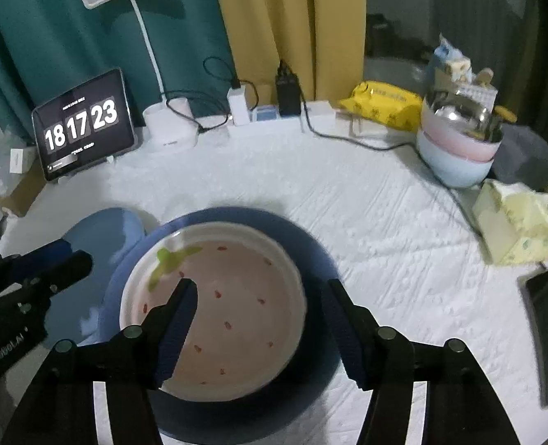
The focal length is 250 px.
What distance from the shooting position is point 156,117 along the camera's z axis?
39.2 cm

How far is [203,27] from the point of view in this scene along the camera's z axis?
359mm

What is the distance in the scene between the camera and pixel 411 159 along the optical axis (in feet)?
1.108

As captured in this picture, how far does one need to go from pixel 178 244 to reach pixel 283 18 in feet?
1.275

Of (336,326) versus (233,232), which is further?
(233,232)

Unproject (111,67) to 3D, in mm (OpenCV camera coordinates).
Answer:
(-338, -324, 374)

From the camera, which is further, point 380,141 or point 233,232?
point 380,141

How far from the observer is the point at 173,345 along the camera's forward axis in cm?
7.9

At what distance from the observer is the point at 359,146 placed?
37.0cm

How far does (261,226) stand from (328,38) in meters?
0.347

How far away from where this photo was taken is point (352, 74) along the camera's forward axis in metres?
0.382

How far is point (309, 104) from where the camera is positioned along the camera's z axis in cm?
42.7

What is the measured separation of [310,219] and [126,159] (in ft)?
1.226

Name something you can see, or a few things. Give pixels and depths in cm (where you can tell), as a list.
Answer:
- tablet clock [84,124]: 37.9 cm
- dark blue plate [316,260]: 15.8 cm
- power strip [275,120]: 40.0 cm
- yellow tissue pack [518,223]
- pink bowl [222,317]: 19.0 cm
- round table [366,214]: 28.1 cm

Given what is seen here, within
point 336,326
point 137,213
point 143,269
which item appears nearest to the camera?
point 336,326

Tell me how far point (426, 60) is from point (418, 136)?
19.75 inches

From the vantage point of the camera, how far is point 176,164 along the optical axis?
391 millimetres

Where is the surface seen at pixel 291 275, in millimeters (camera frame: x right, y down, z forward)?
(11, 32, 153)
